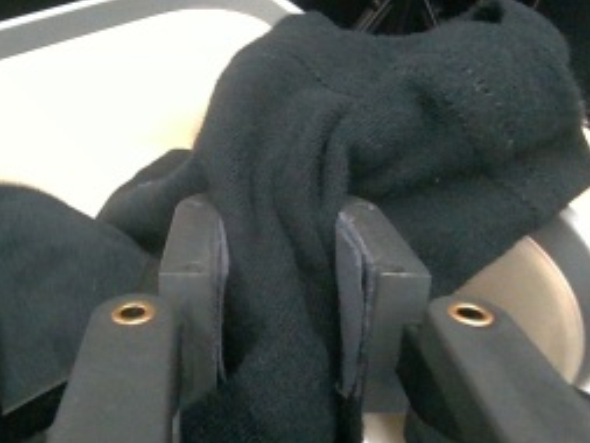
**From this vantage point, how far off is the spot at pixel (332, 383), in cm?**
9cm

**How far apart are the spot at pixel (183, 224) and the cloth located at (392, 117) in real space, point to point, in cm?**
5cm

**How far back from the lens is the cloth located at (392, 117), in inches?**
4in

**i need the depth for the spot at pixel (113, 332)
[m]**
0.06m

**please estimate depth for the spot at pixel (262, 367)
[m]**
0.09m

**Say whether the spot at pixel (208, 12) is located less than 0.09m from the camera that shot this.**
no

